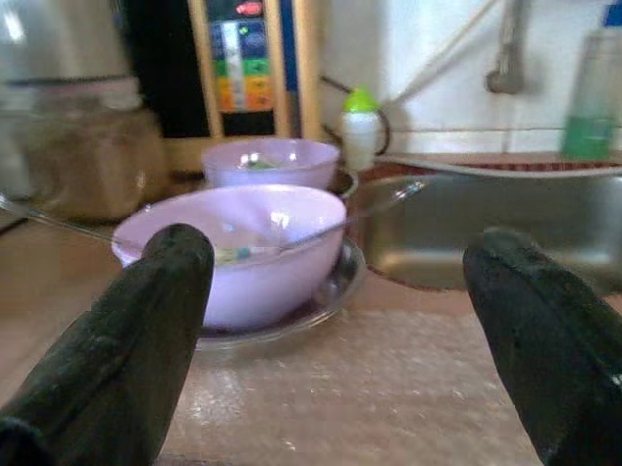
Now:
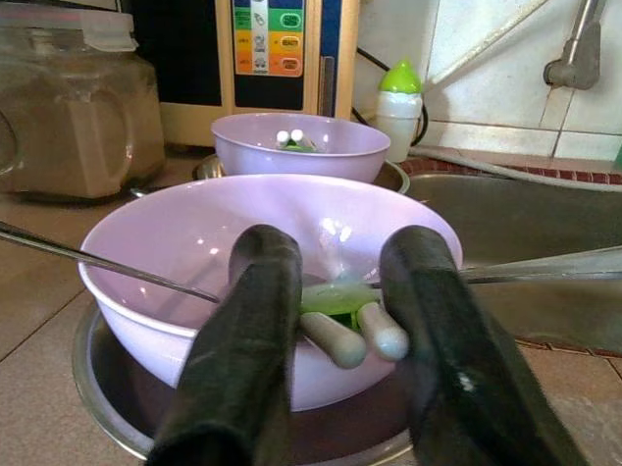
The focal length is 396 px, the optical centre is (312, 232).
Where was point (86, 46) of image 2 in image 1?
[104, 107]
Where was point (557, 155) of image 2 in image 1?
[508, 150]
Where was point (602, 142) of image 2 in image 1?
[546, 136]
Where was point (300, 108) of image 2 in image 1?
[274, 133]
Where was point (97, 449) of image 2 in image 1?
hidden
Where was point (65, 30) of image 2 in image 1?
[88, 97]
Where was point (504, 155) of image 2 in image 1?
[461, 155]
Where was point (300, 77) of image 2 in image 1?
[271, 110]
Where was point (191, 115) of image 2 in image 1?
[189, 147]
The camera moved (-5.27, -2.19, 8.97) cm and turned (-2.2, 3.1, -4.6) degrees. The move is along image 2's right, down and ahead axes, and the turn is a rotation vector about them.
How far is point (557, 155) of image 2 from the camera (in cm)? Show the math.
Same point in image 1: (508, 150)
Lens distortion: small
Without the rotation = (508, 150) rotated by (2.2, -3.1, 4.6) degrees = (490, 151)
Disparity in x = 490 - 557 = -67 px
Pixels from centre = 490 - 312 = 178 px
Depth = (focal length * move right - pixels from centre * move ahead) / disparity = (396 * (-5.27) - 178 * 8.97) / (-67) = (-2086.92 - 1596.66) / (-67) = -3683.58 / (-67) = 55.0 cm
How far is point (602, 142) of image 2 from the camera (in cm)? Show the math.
Same point in image 1: (546, 136)
Lens distortion: small
Without the rotation = (546, 136) rotated by (2.2, -3.1, 4.6) degrees = (527, 141)
Disparity in x = 527 - 602 = -75 px
Pixels from centre = 527 - 312 = 215 px
Depth = (focal length * move right - pixels from centre * move ahead) / disparity = (396 * (-5.27) - 215 * 8.97) / (-75) = (-2086.92 - 1928.55) / (-75) = -4015.47 / (-75) = 53.5 cm
